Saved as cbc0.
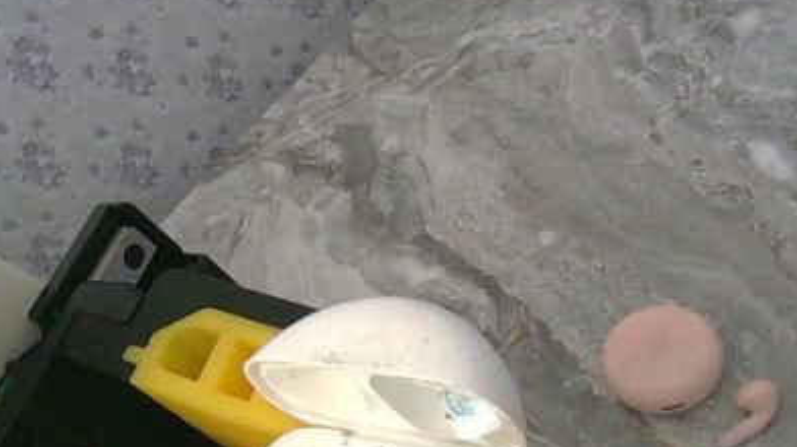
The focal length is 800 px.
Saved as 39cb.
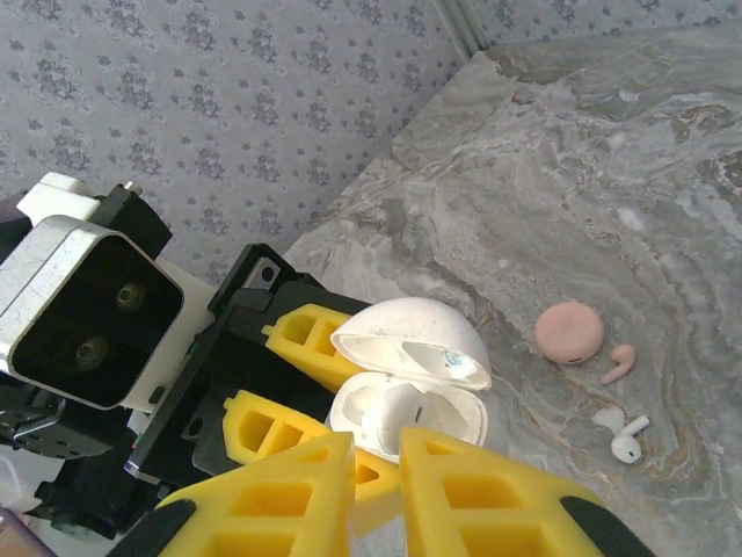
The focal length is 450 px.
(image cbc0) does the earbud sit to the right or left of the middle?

right

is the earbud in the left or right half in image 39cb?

right

